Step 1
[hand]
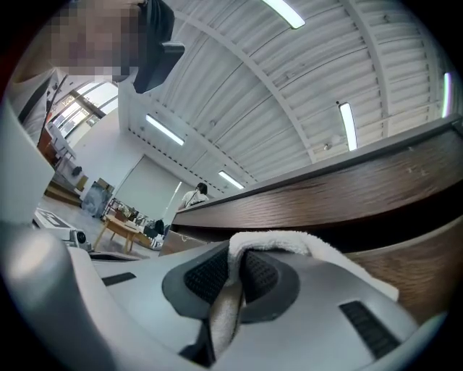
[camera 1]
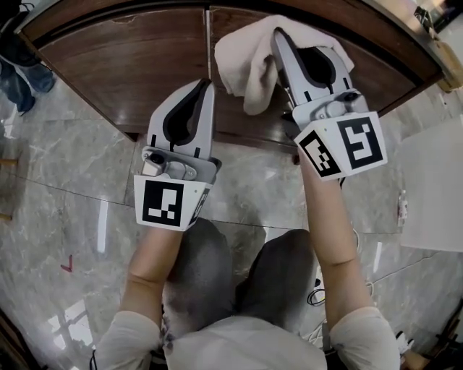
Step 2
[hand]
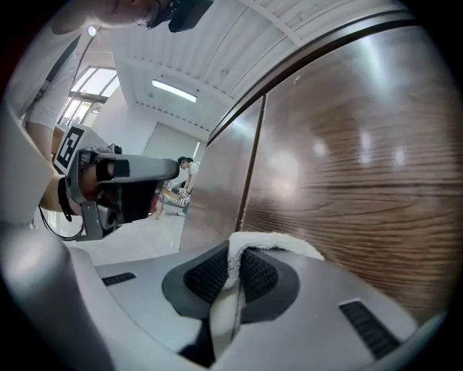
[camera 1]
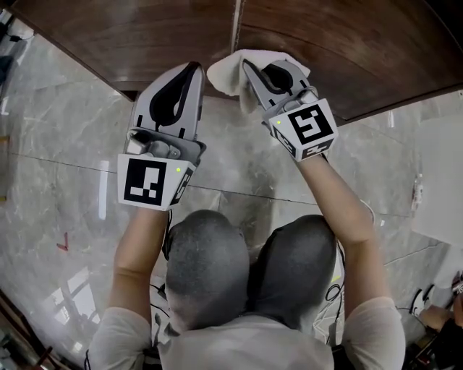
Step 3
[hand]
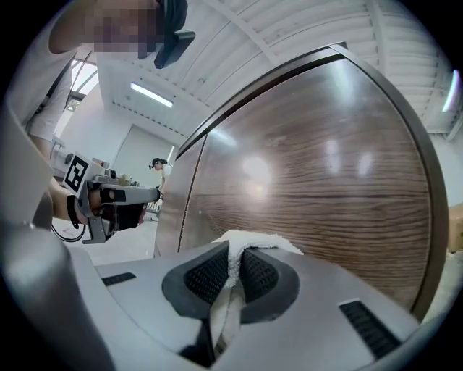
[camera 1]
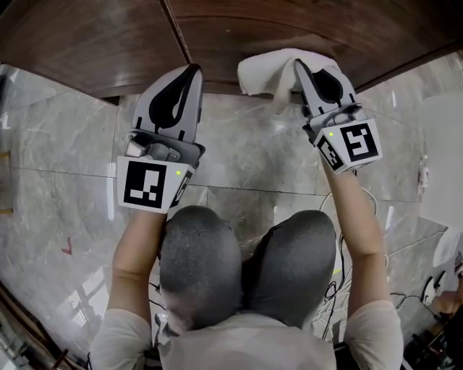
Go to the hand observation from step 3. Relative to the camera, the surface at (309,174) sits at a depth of 0.3 ft.
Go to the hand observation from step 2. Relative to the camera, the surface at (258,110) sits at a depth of 0.6 ft.
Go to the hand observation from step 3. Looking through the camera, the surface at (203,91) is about 6.9 ft away.
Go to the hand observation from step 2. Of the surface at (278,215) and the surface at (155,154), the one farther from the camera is the surface at (155,154).
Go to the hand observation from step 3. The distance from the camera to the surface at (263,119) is 0.5 ft.
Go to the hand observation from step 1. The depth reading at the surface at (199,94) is 6.0 ft.
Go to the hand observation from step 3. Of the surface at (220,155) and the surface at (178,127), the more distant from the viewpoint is the surface at (178,127).
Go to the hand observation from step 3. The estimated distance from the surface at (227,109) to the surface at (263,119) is 0.5 ft.
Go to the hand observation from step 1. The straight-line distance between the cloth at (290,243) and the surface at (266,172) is 11.2 ft.
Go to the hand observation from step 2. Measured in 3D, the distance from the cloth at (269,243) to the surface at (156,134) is 16.1 ft.
